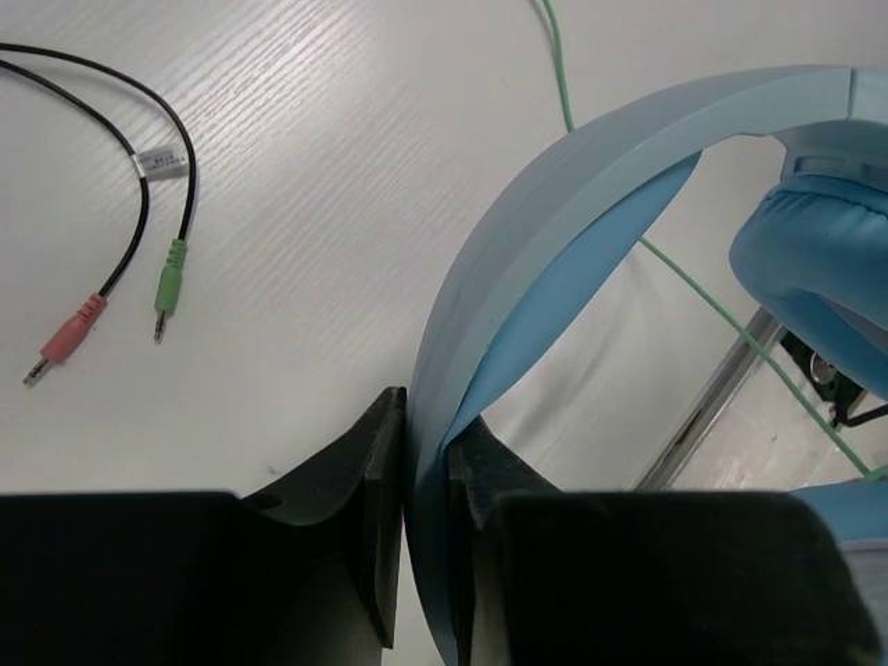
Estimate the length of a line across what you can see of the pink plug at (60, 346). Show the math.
Actual span: about 5.0 cm
Edges: (27, 385), (104, 297)
Span in the image = sqrt((104 - 27)^2 + (385 - 297)^2) = 117 px
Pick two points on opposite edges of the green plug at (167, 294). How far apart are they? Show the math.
Actual span: about 4.9 cm
Edges: (157, 342), (180, 239)
Span in the image = sqrt((180 - 157)^2 + (342 - 239)^2) = 106 px
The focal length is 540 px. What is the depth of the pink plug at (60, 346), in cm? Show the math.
Depth = focal length * actual span / span in the image = 540 * 5.0 / 117 = 23.1 cm
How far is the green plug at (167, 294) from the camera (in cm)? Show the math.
Depth = focal length * actual span / span in the image = 540 * 4.9 / 106 = 25.0 cm
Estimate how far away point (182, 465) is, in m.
0.26
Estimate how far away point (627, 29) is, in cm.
33.9
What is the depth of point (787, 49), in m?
0.39
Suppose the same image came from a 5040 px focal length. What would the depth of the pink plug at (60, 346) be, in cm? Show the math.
Depth = focal length * actual span / span in the image = 5040 * 5.0 / 117 = 215.4 cm
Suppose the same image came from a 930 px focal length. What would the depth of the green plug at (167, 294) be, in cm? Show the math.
Depth = focal length * actual span / span in the image = 930 * 4.9 / 106 = 43.0 cm
